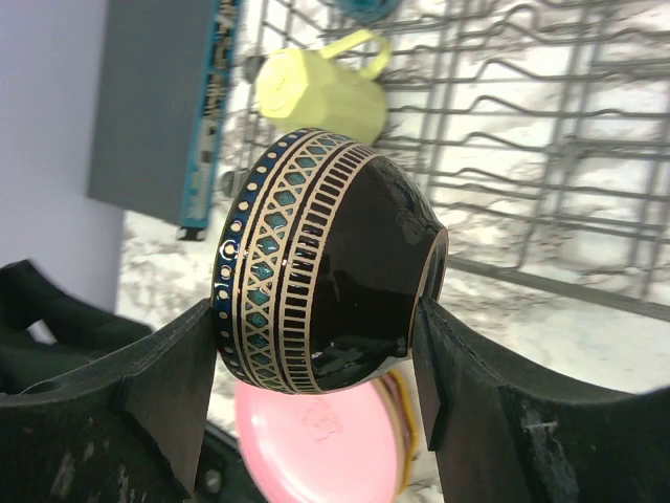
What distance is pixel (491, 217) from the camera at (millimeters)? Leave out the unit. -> 364
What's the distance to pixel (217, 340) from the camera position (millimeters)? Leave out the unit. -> 137
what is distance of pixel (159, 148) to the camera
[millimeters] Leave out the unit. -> 585
